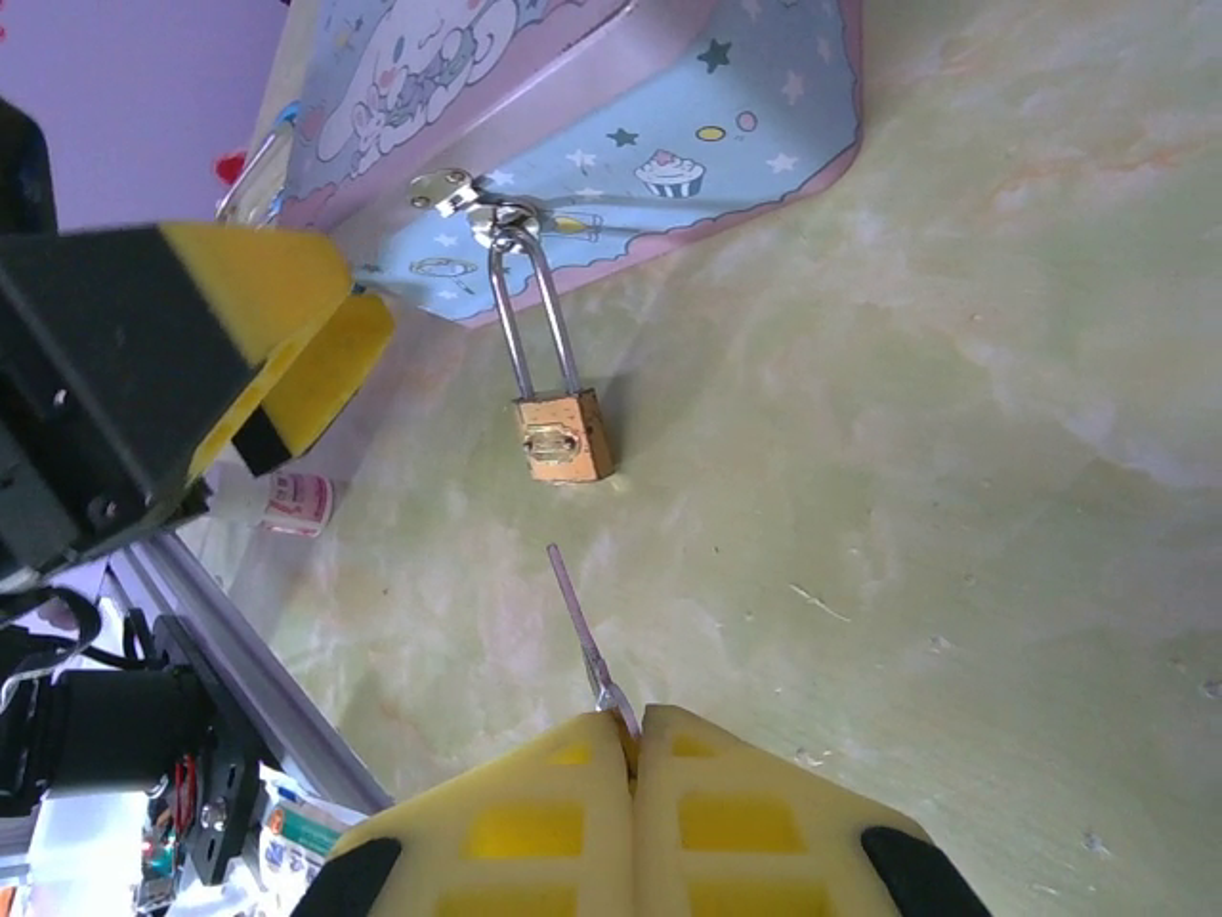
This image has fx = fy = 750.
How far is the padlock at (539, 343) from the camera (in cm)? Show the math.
Real span ≈ 7.6 cm
Edge pixels: (507, 212), (574, 483)
Span in the image = √((574 - 507)² + (483 - 212)²) = 279 px
Depth = focal length × real span / span in the image = 750 × 7.6 / 279 = 20.4 cm
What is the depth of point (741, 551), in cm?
18.1
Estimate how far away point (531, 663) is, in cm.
22.6
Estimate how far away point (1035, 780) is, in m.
0.13
